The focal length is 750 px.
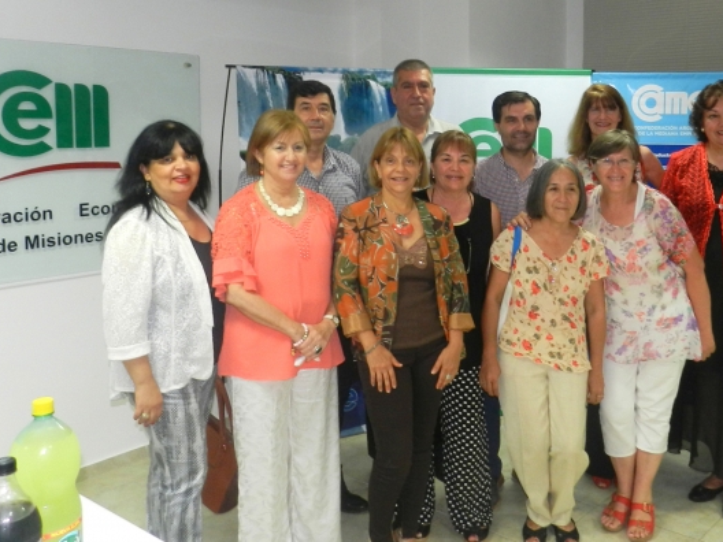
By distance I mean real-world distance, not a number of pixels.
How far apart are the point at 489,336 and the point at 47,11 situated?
2300 millimetres

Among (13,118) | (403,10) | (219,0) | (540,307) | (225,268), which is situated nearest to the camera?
(225,268)

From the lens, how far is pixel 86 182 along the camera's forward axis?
341cm

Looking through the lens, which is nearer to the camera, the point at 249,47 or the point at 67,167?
the point at 67,167

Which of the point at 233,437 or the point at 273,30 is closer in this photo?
the point at 233,437

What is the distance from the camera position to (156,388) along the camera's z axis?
205 centimetres

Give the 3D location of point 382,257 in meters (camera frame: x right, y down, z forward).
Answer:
(0.07, -0.04, 2.28)

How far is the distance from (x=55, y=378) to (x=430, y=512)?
70.9 inches

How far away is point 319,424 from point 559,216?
103 centimetres

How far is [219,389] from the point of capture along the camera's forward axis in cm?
248

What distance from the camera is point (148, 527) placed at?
219 centimetres

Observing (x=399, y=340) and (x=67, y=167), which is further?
(x=67, y=167)

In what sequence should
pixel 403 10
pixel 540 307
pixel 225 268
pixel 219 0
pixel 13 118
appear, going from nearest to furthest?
pixel 225 268
pixel 540 307
pixel 13 118
pixel 219 0
pixel 403 10

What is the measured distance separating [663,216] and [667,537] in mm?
1225

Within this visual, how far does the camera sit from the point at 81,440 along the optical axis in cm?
357

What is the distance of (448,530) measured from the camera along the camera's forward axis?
9.42 feet

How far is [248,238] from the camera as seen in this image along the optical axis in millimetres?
2135

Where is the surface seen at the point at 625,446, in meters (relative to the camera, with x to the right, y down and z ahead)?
(0.98, 0.65, 2.71)

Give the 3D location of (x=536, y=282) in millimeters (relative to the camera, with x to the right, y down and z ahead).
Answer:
(583, 39, 2461)

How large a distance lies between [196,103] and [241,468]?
2119mm

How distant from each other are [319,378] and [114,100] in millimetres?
1860

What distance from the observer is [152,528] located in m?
2.17

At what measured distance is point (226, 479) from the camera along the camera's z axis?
247 centimetres
